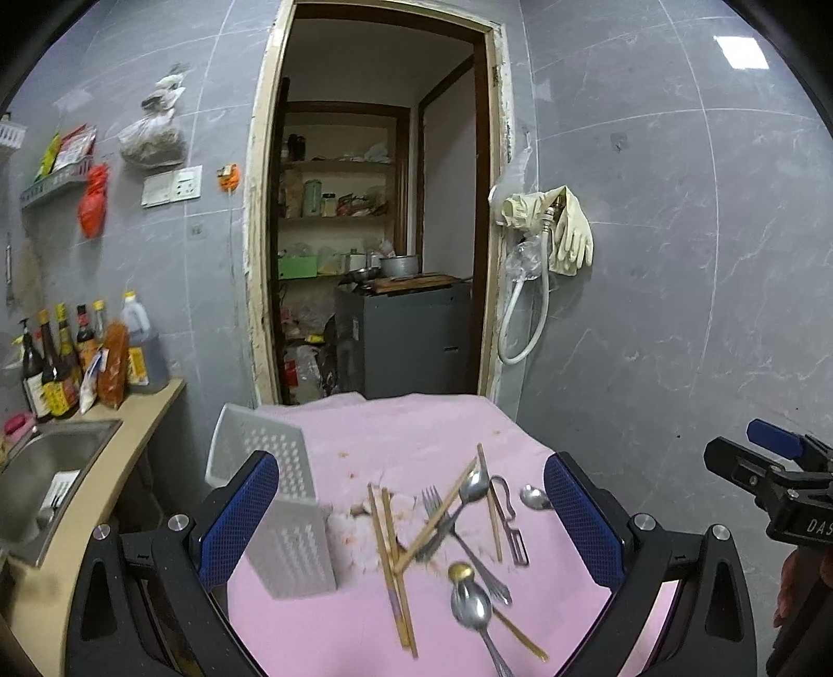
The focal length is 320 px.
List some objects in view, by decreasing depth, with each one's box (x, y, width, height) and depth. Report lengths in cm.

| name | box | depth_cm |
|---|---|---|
| metal pot | [381, 255, 38, 23] | 150.1 |
| cream rubber glove | [549, 186, 45, 89] | 69.5 |
| clear plastic jug | [121, 291, 48, 103] | 57.8 |
| metal spoon | [416, 470, 74, 92] | 40.0 |
| metal fork | [422, 486, 90, 120] | 39.1 |
| metal spoon | [519, 484, 34, 27] | 38.2 |
| white plastic basket | [205, 404, 111, 98] | 27.3 |
| metal spoon | [450, 579, 64, 98] | 22.6 |

